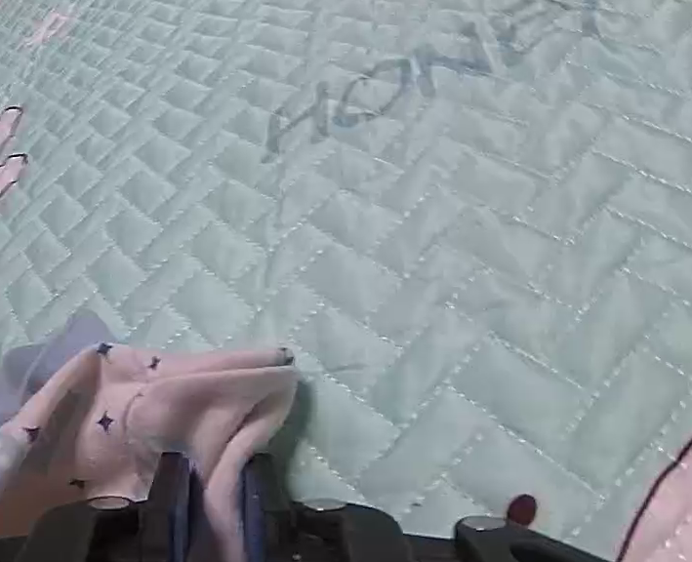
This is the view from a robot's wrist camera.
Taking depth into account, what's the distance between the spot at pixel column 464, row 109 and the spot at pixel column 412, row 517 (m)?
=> 0.122
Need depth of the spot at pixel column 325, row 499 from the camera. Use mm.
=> 130
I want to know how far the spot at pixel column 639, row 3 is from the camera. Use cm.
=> 20.2
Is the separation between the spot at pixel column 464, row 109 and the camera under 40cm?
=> yep
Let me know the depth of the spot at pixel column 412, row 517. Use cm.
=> 12.5
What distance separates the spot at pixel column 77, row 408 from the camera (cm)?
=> 13.7
